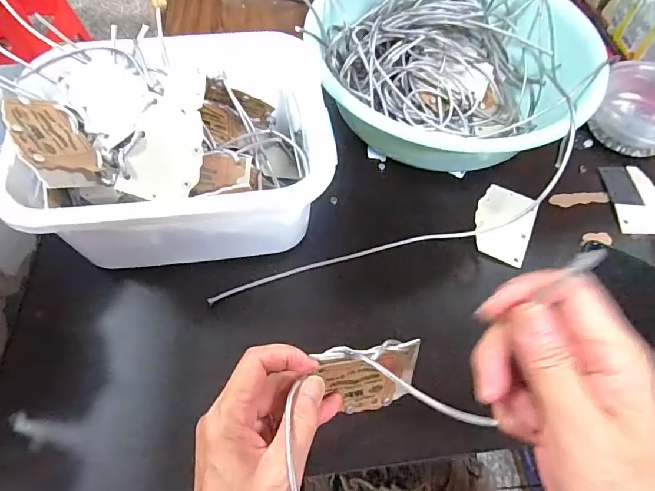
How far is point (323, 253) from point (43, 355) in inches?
10.21

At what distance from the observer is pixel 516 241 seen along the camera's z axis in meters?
0.44

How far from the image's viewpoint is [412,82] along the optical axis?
496mm

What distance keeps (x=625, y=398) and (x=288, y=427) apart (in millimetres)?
172

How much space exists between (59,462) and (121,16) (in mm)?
1858

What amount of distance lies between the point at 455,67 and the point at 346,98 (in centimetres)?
16.8

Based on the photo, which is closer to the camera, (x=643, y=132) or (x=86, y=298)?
(x=86, y=298)

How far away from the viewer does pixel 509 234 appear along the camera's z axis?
1.450 ft

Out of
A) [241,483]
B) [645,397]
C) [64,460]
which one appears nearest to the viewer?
[645,397]

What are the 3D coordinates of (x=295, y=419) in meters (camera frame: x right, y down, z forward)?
(-0.019, 0.104, 0.271)

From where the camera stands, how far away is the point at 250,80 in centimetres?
42.9

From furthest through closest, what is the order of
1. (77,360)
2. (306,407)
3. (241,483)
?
(77,360) → (306,407) → (241,483)

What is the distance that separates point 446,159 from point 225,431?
34.6 cm

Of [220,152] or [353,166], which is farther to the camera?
[353,166]

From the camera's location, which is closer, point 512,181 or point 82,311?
point 82,311

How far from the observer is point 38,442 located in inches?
13.62

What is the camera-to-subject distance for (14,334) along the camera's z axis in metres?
0.38

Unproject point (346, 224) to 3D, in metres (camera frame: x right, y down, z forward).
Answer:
(0.019, -0.023, 0.452)

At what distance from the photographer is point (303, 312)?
0.41 metres

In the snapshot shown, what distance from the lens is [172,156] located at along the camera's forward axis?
35.2 cm

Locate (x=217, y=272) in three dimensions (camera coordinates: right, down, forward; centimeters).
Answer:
(-10.2, 2.5, 40.9)

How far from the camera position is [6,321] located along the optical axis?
0.38 metres

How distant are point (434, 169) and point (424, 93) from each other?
9.1cm
